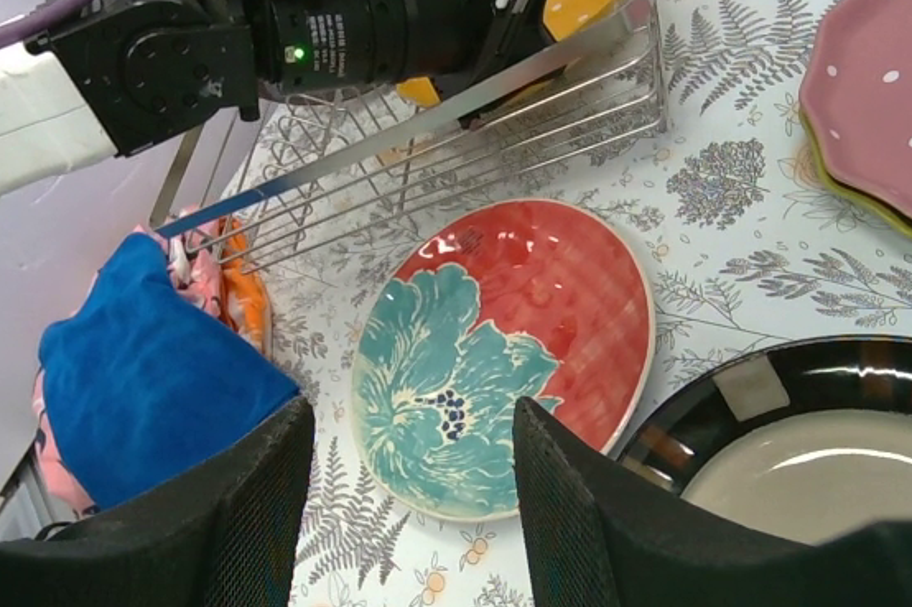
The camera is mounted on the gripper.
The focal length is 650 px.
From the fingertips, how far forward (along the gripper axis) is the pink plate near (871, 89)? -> That'd be 22.6 cm.
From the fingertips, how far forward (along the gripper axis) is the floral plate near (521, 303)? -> That'd be 20.4 cm.
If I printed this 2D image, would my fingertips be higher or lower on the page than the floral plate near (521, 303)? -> In the 2D image, the fingertips appear lower than the floral plate near (521, 303).
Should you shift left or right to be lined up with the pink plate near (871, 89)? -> I'd say right.
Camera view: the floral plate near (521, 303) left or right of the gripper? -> Should be right.
